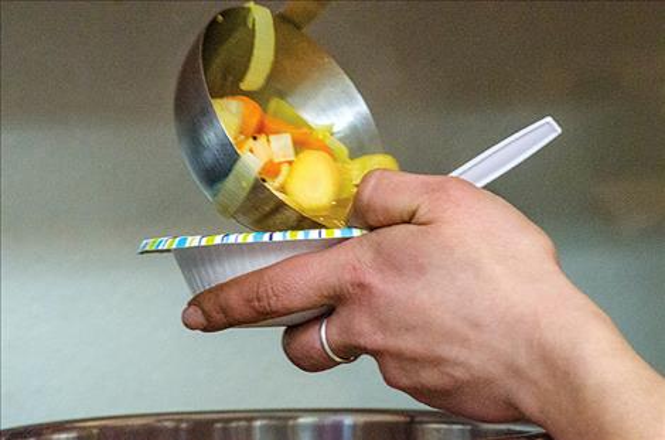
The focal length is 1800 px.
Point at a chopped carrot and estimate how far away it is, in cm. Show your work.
Location: (295, 132)
Edges: (262, 120), (331, 150)
Apparent span = √((331 − 262)² + (150 − 120)²) = 75 px
Physical span ≈ 3.6 cm
Depth = focal length × physical span / apparent span = 1800 × 3.6 / 75 = 86.4 cm
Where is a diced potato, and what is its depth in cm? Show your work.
Location: (313, 181)
Edges: (313, 150), (313, 214)
Apparent span = 214 − 150 = 64 px
Physical span ≈ 2.9 cm
Depth = focal length × physical span / apparent span = 1800 × 2.9 / 64 = 81.6 cm
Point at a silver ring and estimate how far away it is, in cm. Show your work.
Location: (327, 345)
Edges: (319, 327), (343, 362)
Apparent span = √((343 − 319)² + (362 − 327)²) = 42 px
Physical span ≈ 1.8 cm
Depth = focal length × physical span / apparent span = 1800 × 1.8 / 42 = 77.1 cm
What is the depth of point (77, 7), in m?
1.115
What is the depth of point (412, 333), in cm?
74.0
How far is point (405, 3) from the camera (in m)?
1.145
